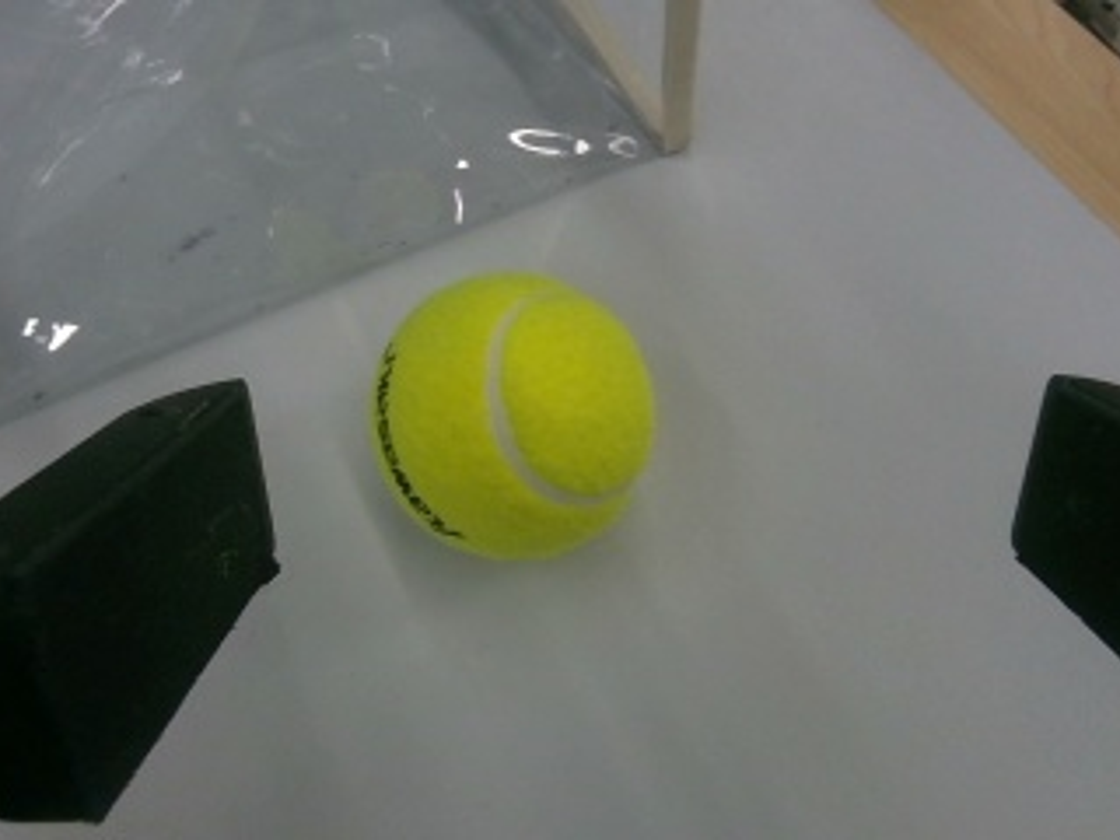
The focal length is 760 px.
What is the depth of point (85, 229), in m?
0.24
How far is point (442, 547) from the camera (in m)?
0.20
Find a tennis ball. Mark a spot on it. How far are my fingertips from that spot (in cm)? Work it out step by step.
Where the fingertips would meet: pixel (646, 464), depth ~ 11.2 cm
Tennis ball: pixel (512, 407), depth ~ 15.2 cm
Forward = object depth - fingertip depth = 15.2 - 11.2 = 4.0 cm
Right of the fingertips ~ -2.4 cm
Down from the fingertips ~ -0.9 cm
Straight-line distance = sqrt(forward**2 + right**2 + down**2) = sqrt(4.0**2 + (-2.4)**2 + (-0.9)**2) = 4.8 cm
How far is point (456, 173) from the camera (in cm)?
25.3
